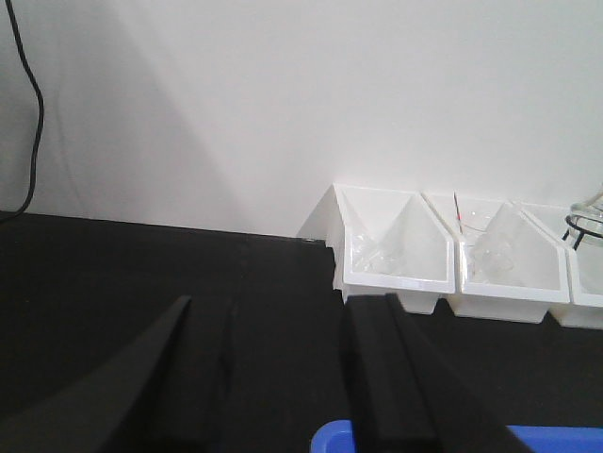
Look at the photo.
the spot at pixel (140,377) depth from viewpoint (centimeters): 7.7
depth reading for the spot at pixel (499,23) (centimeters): 71.9
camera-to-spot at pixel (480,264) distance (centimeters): 79.0
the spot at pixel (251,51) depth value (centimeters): 72.0
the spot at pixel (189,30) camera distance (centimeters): 70.5
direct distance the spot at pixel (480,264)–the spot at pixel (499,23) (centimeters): 38.6
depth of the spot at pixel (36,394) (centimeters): 46.9
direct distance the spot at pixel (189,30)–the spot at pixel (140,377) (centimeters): 70.5
